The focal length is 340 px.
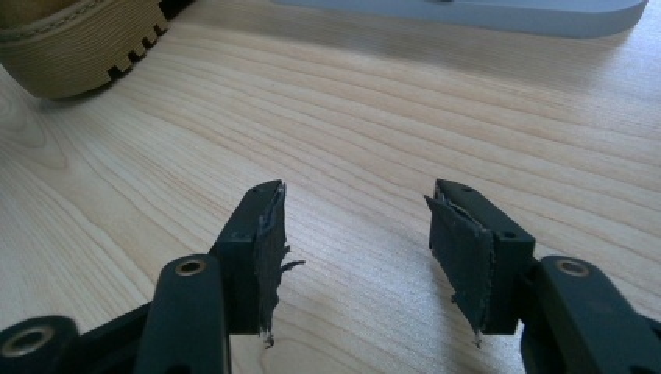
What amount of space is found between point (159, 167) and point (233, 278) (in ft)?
0.43

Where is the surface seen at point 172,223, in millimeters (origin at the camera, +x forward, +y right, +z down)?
(152, -71, 17)

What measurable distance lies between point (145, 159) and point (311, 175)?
0.10m

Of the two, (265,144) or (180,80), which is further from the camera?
(180,80)

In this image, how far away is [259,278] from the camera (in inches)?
2.80

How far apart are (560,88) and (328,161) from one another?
0.346ft

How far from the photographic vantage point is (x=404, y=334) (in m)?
0.10

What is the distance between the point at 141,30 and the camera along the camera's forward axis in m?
0.25

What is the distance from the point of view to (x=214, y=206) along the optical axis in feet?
0.50

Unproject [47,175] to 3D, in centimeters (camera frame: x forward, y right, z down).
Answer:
(19.7, -16.5, -0.6)

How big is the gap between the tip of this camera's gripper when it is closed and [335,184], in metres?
0.03

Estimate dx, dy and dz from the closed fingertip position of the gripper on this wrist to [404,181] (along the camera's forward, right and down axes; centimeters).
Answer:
(2.4, 2.1, -0.8)

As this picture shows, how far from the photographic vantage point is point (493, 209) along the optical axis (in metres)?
0.08

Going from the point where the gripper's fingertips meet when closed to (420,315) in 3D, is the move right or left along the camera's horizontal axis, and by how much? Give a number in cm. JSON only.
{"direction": "right", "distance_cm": 1.9}

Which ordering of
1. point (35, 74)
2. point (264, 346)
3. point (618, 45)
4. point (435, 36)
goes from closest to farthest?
1. point (264, 346)
2. point (618, 45)
3. point (435, 36)
4. point (35, 74)

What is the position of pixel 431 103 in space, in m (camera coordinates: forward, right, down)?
(0.158, 0.047, -0.039)

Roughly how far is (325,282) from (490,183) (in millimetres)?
72

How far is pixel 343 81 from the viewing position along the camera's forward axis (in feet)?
0.60

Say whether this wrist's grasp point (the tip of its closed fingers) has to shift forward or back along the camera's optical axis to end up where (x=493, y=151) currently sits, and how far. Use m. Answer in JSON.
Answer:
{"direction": "forward", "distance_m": 0.022}

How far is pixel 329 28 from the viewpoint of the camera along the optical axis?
0.22m

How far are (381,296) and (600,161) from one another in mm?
94

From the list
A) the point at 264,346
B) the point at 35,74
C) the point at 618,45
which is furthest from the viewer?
the point at 35,74

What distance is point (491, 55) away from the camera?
16.8cm

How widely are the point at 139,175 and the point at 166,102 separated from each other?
6.0cm

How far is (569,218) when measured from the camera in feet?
0.37

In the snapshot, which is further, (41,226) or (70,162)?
(70,162)

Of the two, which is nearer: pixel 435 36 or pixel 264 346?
pixel 264 346
